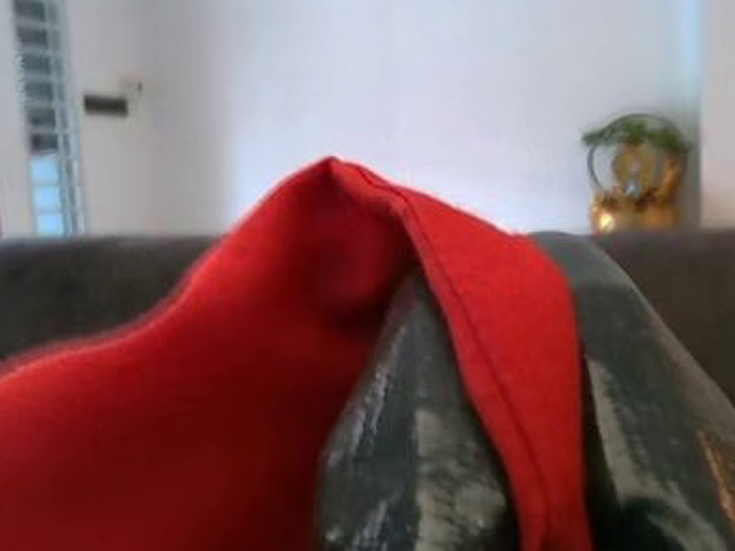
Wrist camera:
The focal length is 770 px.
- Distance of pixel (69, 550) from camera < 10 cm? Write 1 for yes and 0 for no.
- 1
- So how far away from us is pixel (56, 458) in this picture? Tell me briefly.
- Roughly 8 cm.
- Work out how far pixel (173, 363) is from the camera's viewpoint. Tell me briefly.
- The depth is 8 cm.
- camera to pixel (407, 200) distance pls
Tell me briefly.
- Looks like 8 cm.
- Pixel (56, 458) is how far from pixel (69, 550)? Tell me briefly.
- Around 1 cm, point to point.
